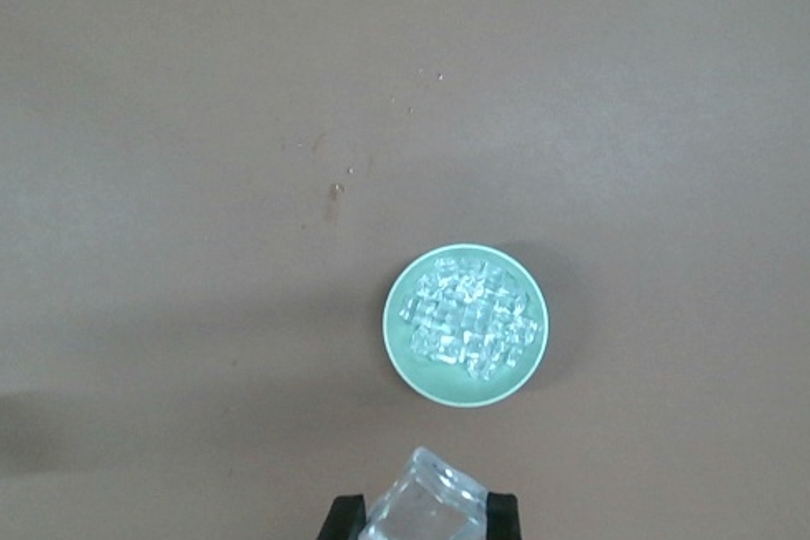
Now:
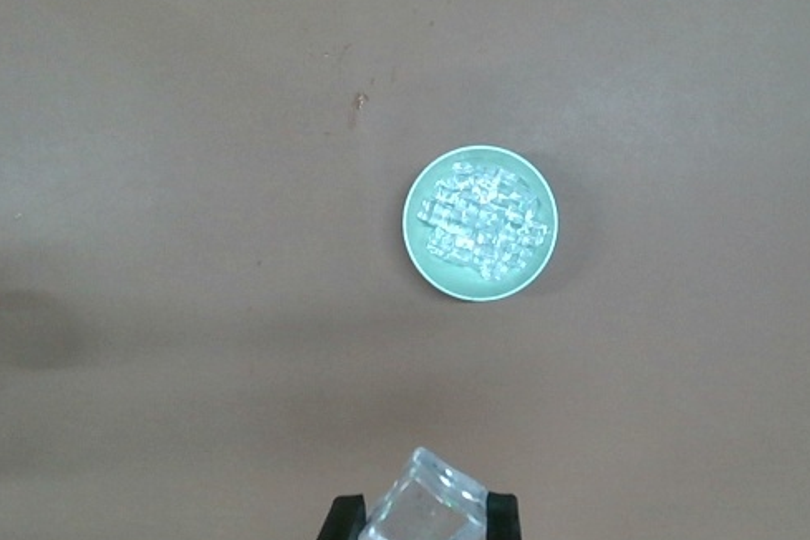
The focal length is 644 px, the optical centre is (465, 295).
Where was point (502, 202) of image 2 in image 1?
[489, 298]
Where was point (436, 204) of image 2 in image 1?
[419, 302]
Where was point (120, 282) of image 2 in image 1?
[88, 384]
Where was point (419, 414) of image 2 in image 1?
hidden
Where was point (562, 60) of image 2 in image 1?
[549, 145]
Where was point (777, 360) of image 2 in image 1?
[786, 453]
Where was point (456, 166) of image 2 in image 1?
[439, 263]
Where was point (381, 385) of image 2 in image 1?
[367, 487]
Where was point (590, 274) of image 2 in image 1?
[585, 367]
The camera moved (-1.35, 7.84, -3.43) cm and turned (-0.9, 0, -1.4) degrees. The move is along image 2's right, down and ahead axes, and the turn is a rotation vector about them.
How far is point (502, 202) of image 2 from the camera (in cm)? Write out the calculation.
Same point in image 1: (489, 298)
Lens distortion: small
With the camera's turn undone = (489, 298) rotated by (0.9, 0, 1.4) degrees = (489, 288)
Shift in y = 288 - 202 = 86 px
Pixels from centre = 288 - 295 = -7 px
Depth = (focal length * move down - pixels from centre * move ahead) / shift = (644 * 7.84 - (-7) * (-3.43)) / 86 = (5048.96 - 24.01) / 86 = 5024.95 / 86 = 58.4 cm
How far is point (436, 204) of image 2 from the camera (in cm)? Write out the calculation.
Same point in image 1: (419, 302)
Lens distortion: small
With the camera's turn undone = (419, 302) rotated by (0.9, 0, 1.4) degrees = (419, 291)
Shift in y = 291 - 204 = 87 px
Pixels from centre = 291 - 295 = -4 px
Depth = (focal length * move down - pixels from centre * move ahead) / shift = (644 * 7.84 - (-4) * (-3.43)) / 87 = (5048.96 - 13.72) / 87 = 5035.24 / 87 = 57.9 cm
